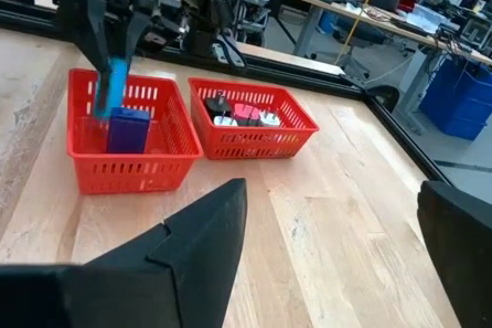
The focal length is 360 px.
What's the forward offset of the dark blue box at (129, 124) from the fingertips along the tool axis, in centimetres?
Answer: Approximately 22.3 centimetres.
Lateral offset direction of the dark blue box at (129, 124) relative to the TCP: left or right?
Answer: Left.
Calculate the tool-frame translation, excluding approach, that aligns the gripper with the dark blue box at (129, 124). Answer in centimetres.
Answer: Left 17.2 centimetres, down 5.8 centimetres.
